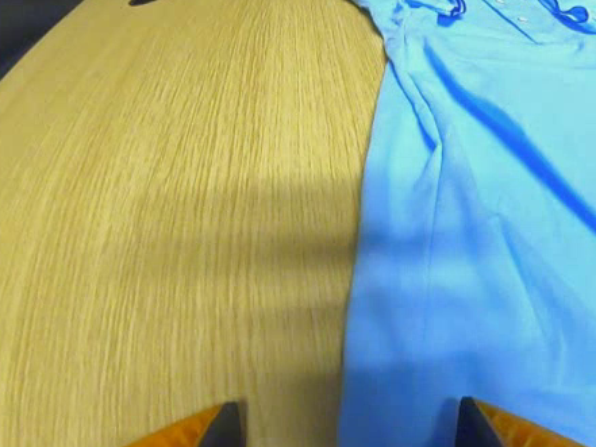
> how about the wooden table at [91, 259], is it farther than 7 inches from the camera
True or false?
True.
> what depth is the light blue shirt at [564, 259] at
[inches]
It's 7 inches away.
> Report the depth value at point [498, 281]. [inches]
7 inches, roughly.
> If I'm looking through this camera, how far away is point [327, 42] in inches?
I'd estimate 13 inches.
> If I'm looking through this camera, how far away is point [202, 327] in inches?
Around 7 inches.
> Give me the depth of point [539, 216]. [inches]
8 inches.
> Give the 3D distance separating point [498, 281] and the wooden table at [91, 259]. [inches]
~8 inches
